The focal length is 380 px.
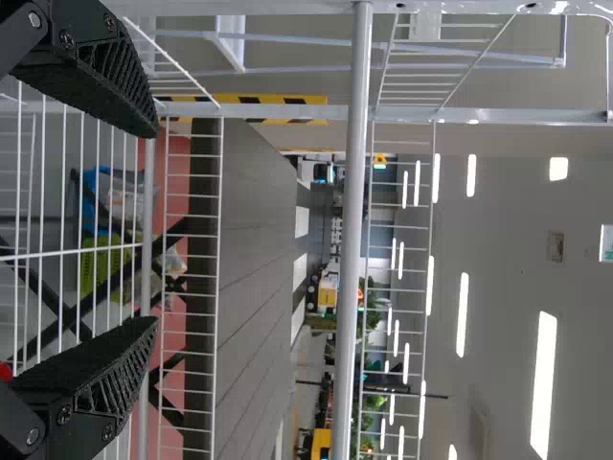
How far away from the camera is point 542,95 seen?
53.85 inches

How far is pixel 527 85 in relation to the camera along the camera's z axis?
137.4cm
